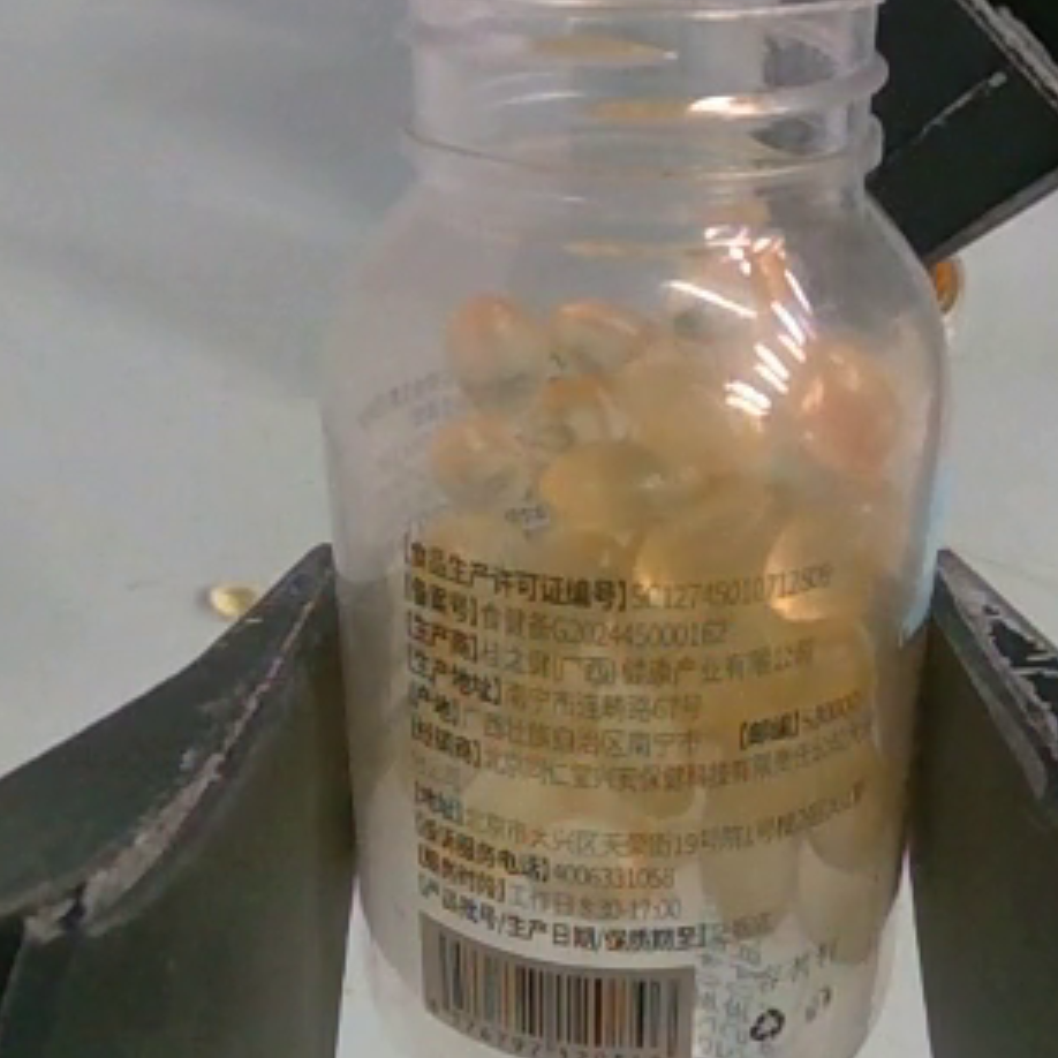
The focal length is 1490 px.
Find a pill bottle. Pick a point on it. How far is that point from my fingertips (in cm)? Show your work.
Where the fingertips would meet: at (654, 594), depth: about 14.9 cm
Pill bottle: at (634, 350), depth: about 10.2 cm
Forward = object depth - fingertip depth = 10.2 - 14.9 = -4.7 cm
Right of the fingertips: about -0.1 cm
Down from the fingertips: about -2.3 cm
Total distance = sqrt(forward^2 + right^2 + down^2) = sqrt((-4.7)^2 + (-0.1)^2 + (-2.3)^2) = 5.2 cm
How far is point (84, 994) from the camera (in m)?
0.07
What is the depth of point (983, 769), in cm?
10.8
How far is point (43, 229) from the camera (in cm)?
48.3
